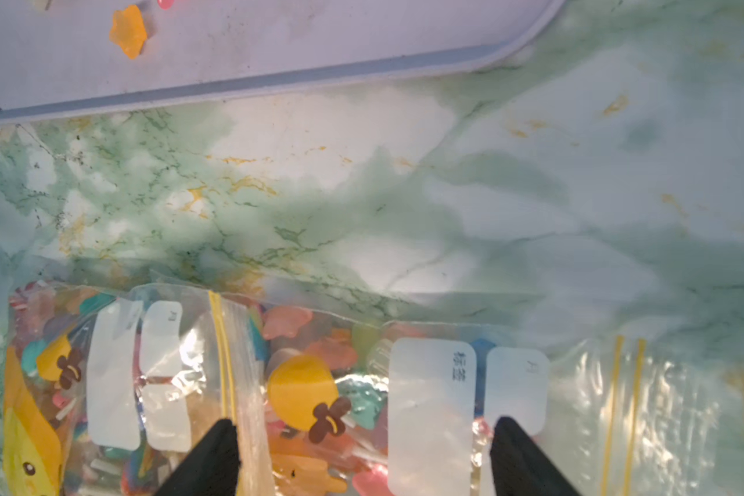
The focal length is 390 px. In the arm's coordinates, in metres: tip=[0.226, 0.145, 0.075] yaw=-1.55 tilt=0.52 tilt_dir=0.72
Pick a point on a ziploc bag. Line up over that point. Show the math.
Ziploc bag: at (388, 401)
Going straight down, the gripper lands at: (398, 366)
Gap right in the picture ≈ -0.003 m
Gap up in the picture ≈ -0.012 m
Picture right, in the arm's axes = (cos(yaw), sin(yaw)) = (cos(-1.55), sin(-1.55)) = (0.021, -1.000)
Picture up, in the arm's axes = (-sin(yaw), cos(yaw)) = (1.000, 0.021)
Move = gap right × picture right + gap up × picture up = -0.003 × (0.021, -1.000) + (-0.012) × (1.000, 0.021) = (-0.012, 0.003) m
Target = tip + move = (0.226, 0.145) + (-0.012, 0.003) = (0.214, 0.148) m
Length of the move = √((-0.012)² + 0.003²) = 0.012 m
Lined up to begin with (within 0.02 m)? 0.012 < 0.02, so yes
